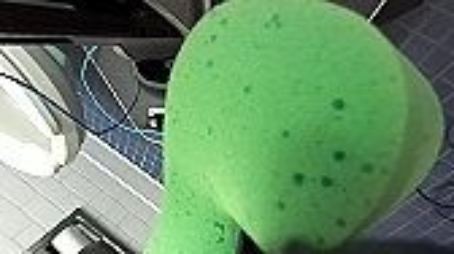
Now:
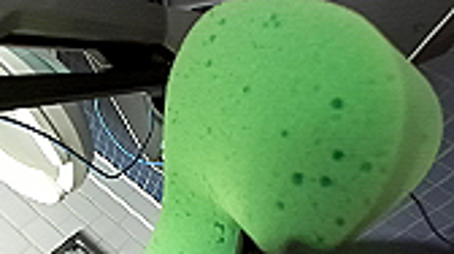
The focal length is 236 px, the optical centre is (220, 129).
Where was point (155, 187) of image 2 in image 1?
[151, 165]
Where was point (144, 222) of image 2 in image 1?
[144, 201]
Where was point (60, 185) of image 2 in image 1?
[55, 158]
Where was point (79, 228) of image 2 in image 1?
[79, 205]
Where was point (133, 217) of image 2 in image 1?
[133, 195]
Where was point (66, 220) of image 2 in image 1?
[65, 198]
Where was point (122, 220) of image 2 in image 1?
[121, 198]
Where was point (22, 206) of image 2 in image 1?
[22, 185]
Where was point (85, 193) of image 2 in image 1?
[83, 172]
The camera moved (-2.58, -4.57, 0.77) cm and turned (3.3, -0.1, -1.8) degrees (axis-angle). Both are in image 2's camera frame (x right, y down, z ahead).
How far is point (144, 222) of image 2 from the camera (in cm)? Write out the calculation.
Same point in image 1: (144, 201)
Lens distortion: small
Corrected for the turn = (144, 201) rotated by (-3.3, 0.1, 1.8) degrees = (141, 214)
Disparity in y = 214 − 222 = -8 px, too small to triangulate
Depth by eye ≈ 103.4 cm
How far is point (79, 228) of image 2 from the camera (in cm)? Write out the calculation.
Same point in image 1: (79, 205)
Lens distortion: small
Corrected for the turn = (79, 205) rotated by (-3.3, 0.1, 1.8) degrees = (74, 216)
Disparity in y = 216 − 228 = -12 px
Pixels from centre = 216 − 129 = 87 px
Depth = (focal length × move down − pixels from centre × move ahead) / disparity = (236 × (-4.57) − 87 × 0.77) / (-12) = (-1078.52 − 66.99) / (-12) = -1145.51 / (-12) = 95.5 cm
